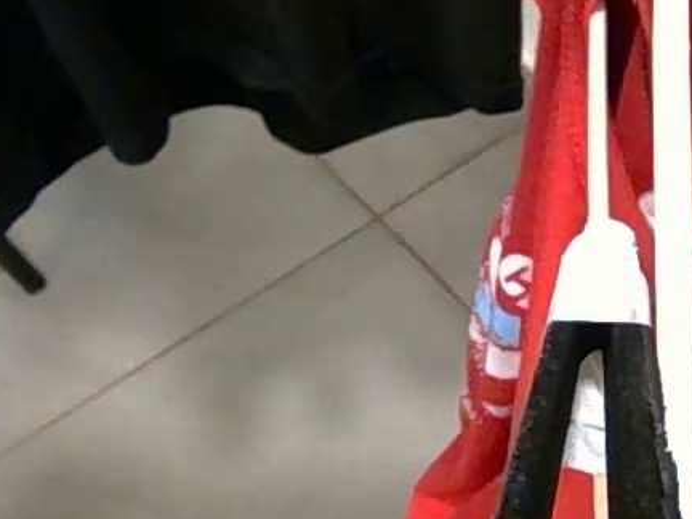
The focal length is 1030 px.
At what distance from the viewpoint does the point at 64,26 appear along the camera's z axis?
22.09 inches

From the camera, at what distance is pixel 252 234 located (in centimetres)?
133.6

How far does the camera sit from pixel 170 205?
4.570 feet

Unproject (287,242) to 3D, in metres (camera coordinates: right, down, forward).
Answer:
(-0.065, -0.021, 1.313)

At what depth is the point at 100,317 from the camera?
1.293 meters

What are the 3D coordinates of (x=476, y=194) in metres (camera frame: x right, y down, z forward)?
(0.166, -0.083, 1.301)

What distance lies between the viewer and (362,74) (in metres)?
0.616

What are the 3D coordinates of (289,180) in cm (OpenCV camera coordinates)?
(-6.6, -10.2, 138.5)

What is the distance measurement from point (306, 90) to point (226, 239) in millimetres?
743

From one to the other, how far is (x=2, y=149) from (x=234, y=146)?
794 mm

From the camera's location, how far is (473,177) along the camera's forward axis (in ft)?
4.338

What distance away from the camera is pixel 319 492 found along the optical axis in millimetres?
1078

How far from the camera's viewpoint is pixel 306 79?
59.7 cm

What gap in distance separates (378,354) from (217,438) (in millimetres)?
192

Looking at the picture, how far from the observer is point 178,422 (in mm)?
1173
